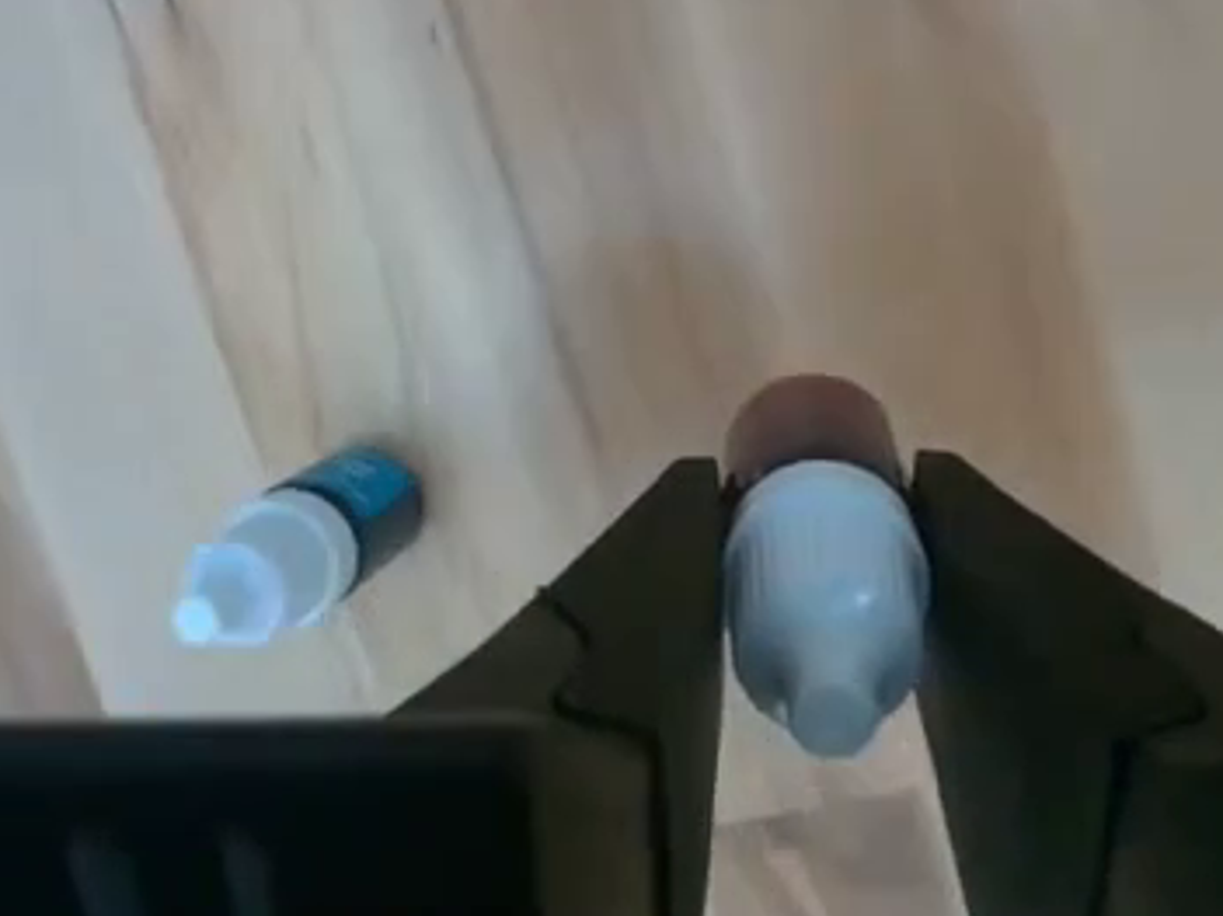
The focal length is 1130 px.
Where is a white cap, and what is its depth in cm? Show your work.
Location: (277, 569)
Edges: (192, 643), (333, 513)
Size in pixels = √((333 - 192)² + (643 - 513)²) = 192 px
True size ≈ 2.3 cm
Distance from the camera = focal length × true size / size in pixels = 1130 × 2.3 / 192 = 13.5 cm
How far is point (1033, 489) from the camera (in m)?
0.16
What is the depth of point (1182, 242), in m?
0.16
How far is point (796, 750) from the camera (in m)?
0.17
